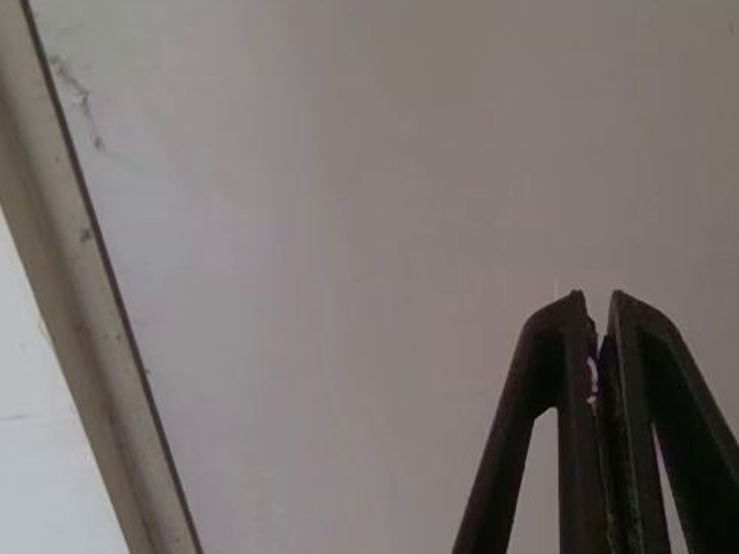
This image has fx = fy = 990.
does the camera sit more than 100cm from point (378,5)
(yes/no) No
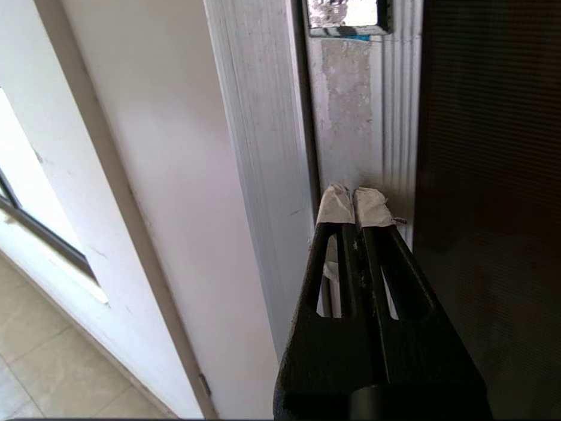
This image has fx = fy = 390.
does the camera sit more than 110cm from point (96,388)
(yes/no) Yes
